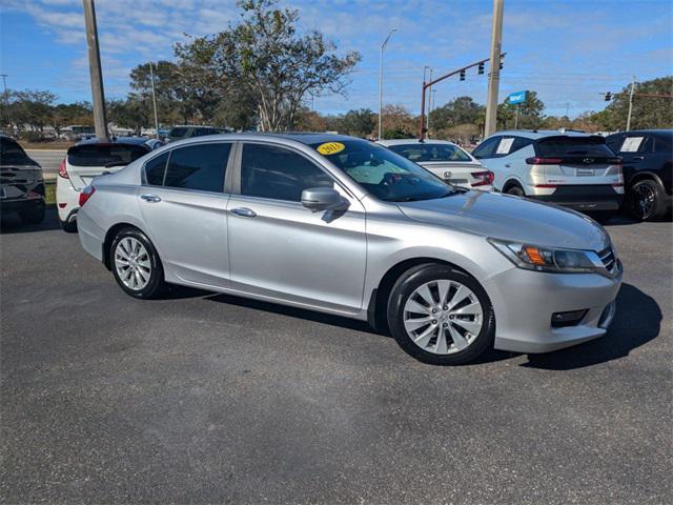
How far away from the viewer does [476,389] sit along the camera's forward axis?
3254mm

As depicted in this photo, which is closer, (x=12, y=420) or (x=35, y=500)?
(x=35, y=500)

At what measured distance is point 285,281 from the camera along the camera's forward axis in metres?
4.04

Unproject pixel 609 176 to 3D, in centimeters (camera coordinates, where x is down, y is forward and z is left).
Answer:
(-124, 829, -444)

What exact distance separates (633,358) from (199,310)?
3588mm

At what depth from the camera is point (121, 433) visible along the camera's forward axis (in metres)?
2.83

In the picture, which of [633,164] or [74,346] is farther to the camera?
[633,164]

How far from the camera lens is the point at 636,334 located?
4113 mm

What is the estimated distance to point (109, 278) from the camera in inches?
230

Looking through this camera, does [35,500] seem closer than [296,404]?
Yes

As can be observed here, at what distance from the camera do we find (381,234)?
3.60m

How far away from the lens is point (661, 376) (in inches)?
134

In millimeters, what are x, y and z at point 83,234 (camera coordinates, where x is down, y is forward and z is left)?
(-193, 5340, 2652)

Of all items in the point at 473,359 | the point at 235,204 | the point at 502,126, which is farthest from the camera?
the point at 502,126

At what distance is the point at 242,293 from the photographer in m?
4.33

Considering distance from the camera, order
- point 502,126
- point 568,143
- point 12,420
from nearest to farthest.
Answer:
1. point 12,420
2. point 568,143
3. point 502,126

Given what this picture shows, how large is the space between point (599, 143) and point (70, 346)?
27.2 ft

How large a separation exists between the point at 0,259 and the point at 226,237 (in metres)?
4.31

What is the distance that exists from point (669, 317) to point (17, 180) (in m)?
9.03

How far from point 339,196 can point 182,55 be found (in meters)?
21.1

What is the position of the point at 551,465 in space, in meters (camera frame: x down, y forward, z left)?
(1.06, 2.52, -1.07)

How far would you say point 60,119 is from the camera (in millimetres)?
74500

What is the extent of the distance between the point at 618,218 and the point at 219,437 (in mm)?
9407
